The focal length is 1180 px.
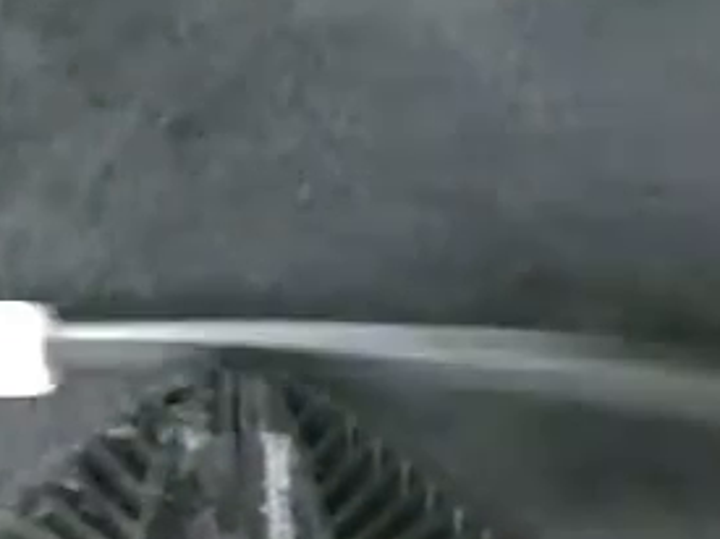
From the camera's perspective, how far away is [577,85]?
102 mm

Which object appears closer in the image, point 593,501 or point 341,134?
point 341,134

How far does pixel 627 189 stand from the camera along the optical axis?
0.350 ft

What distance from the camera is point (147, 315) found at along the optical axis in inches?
4.68

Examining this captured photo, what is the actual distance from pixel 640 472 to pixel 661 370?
14 mm

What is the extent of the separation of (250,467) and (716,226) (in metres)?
0.052

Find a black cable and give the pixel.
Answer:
(593, 372)

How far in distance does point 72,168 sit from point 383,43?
0.032 m

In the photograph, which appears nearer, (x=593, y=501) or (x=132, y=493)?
(x=132, y=493)

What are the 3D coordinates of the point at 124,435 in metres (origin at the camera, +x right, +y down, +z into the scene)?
(-0.023, 0.016, 0.114)

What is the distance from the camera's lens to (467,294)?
114mm

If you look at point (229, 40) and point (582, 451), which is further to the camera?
point (582, 451)

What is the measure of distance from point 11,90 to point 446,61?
39mm

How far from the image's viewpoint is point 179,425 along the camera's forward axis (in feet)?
0.380

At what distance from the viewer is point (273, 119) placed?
0.106 m

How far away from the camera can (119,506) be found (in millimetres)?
105

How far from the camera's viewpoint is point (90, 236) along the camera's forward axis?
0.375ft

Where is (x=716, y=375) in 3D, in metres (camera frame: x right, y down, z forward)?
(0.035, 0.010, 0.117)
